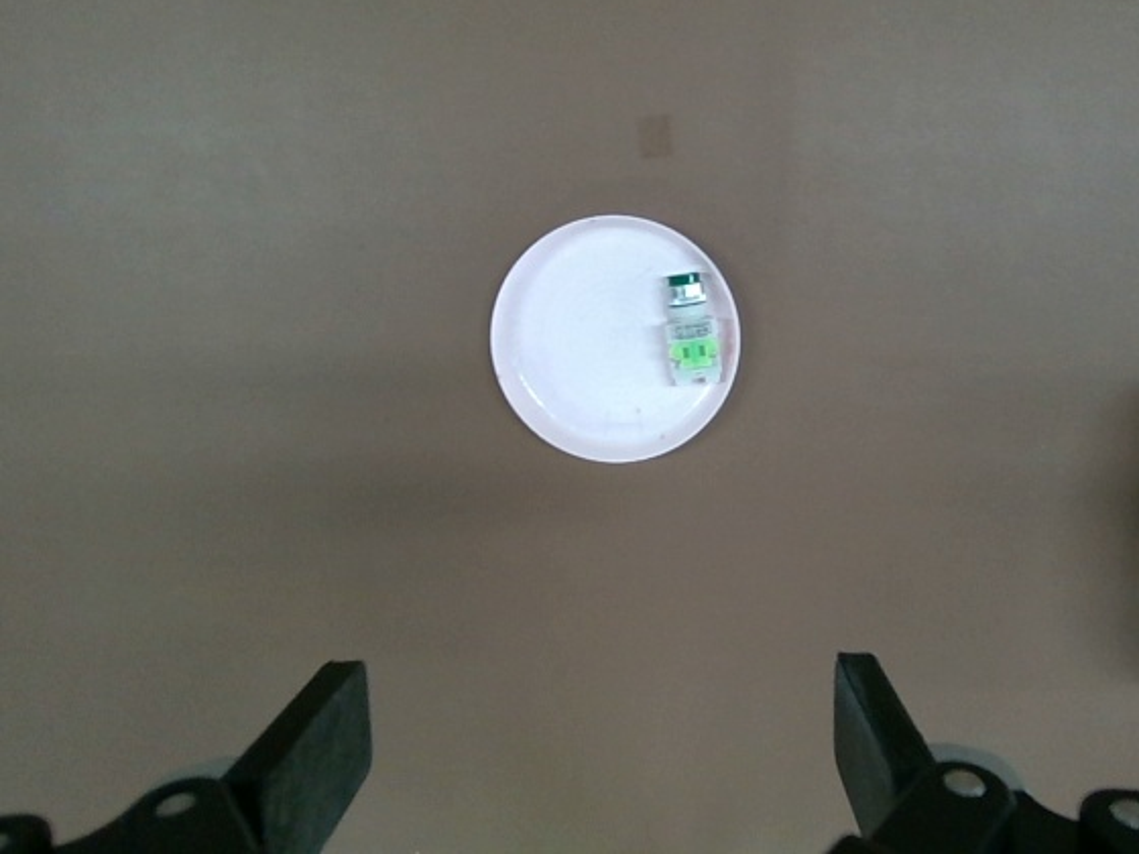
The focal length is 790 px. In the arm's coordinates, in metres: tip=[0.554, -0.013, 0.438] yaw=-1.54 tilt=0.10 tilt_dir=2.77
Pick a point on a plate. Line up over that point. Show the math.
Plate: at (580, 346)
Where the gripper would land: (666, 351)
Gap right in the picture ≈ -0.066 m
Gap up in the picture ≈ 0.004 m
Picture right, in the arm's axes = (cos(yaw), sin(yaw)) = (cos(-1.54), sin(-1.54)) = (0.031, -1.000)
Picture up, in the arm's axes = (-sin(yaw), cos(yaw)) = (1.000, 0.031)
Move = gap right · picture right + gap up · picture up = -0.066 · (0.031, -1.000) + 0.004 · (1.000, 0.031) = (0.002, 0.066) m
Target = tip + move = (0.554, -0.013) + (0.002, 0.066) = (0.556, 0.053) m
Length of the move = √(0.002² + 0.066²) = 0.066 m
Lined up before the move (within 0.02 m)? 0.066 ≥ 0.02, so no
